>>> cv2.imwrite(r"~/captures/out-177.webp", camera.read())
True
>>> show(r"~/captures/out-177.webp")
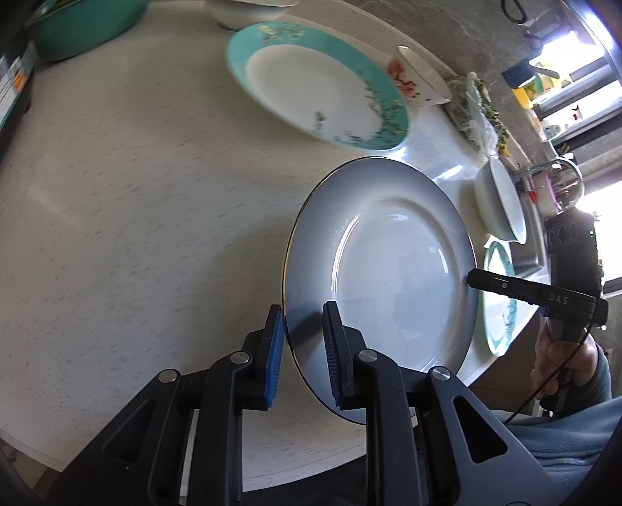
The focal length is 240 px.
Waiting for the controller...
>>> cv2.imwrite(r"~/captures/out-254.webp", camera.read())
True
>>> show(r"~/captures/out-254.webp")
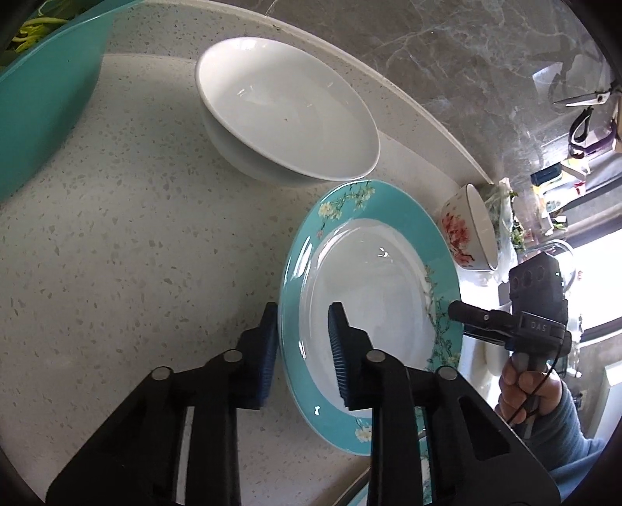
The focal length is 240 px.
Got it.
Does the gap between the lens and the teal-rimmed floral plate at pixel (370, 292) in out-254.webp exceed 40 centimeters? no
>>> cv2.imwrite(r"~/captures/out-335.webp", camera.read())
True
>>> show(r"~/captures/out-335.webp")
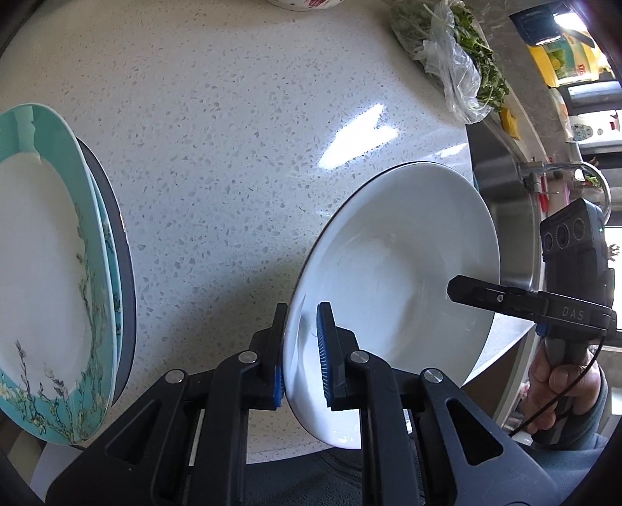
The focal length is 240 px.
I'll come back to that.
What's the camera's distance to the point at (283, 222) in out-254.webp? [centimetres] 16.6
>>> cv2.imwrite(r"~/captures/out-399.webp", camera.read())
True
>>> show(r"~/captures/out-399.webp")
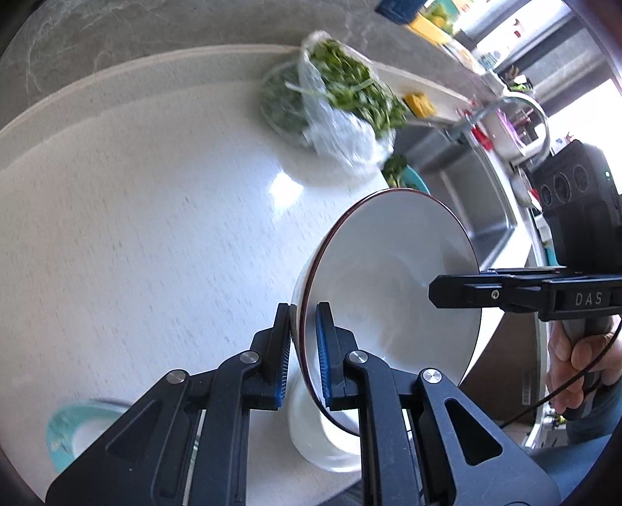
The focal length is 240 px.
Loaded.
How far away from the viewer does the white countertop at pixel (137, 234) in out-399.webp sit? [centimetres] 21.5
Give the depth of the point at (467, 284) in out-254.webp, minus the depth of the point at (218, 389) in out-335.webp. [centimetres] 27.9
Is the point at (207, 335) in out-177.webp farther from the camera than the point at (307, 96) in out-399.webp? no
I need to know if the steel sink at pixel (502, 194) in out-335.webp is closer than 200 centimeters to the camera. yes
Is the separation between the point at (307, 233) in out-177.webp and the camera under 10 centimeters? no
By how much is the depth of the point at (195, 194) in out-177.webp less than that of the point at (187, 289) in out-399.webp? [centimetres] 6.5
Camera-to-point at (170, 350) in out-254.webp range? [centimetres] 10.1
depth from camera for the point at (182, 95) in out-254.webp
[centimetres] 14.0
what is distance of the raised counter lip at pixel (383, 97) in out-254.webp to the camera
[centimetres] 22.9
